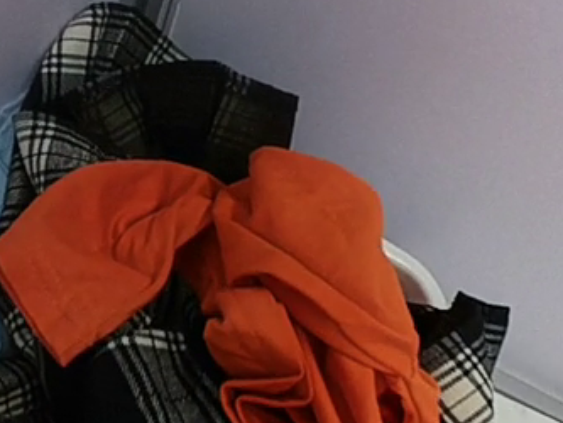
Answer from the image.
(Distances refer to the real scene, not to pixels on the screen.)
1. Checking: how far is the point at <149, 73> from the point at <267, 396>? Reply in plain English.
The distance of the point at <149, 73> from the point at <267, 396> is about 18.7 centimetres.
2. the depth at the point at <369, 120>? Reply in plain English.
Looking through the camera, the point at <369, 120> is about 39.0 centimetres away.
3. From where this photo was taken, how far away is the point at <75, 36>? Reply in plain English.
The depth of the point at <75, 36> is 29.2 centimetres.
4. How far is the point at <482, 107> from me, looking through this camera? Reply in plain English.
The camera's distance to the point at <482, 107> comes out to 34.9 centimetres.
